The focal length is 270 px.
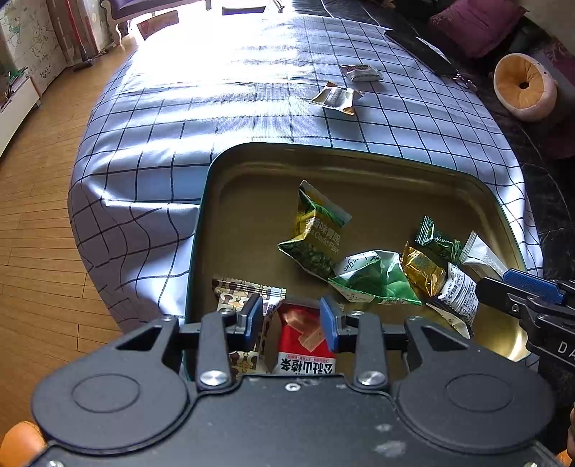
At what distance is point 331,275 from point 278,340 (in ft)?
0.206

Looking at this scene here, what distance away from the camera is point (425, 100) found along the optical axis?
0.343 meters

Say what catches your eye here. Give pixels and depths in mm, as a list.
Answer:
- gold tin tray (252, 201): 234 mm
- red packet (306, 345): 172 mm
- blue checked cloth (216, 108): 290 mm
- brown patterned packet (239, 293): 182 mm
- green garlic pea packet (318, 230): 197 mm

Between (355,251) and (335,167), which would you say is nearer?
(355,251)

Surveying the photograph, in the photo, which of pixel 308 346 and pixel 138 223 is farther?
pixel 138 223

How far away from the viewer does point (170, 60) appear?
0.338 meters

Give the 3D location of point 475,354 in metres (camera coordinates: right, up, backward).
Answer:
(0.054, -0.035, -0.061)

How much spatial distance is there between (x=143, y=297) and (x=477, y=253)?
317 mm

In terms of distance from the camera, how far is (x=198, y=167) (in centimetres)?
25.1

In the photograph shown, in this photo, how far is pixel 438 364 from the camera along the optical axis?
6.0cm

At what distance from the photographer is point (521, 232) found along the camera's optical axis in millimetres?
241

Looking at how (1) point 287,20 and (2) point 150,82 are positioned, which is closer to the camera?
(2) point 150,82

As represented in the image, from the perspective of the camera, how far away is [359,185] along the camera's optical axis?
0.257 metres

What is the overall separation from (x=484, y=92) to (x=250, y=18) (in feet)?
3.520

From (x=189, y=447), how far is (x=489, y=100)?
135.3 cm

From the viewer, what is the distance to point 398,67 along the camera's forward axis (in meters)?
0.376

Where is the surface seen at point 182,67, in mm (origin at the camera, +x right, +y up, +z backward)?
(-175, 261, -329)

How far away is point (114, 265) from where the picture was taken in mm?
256
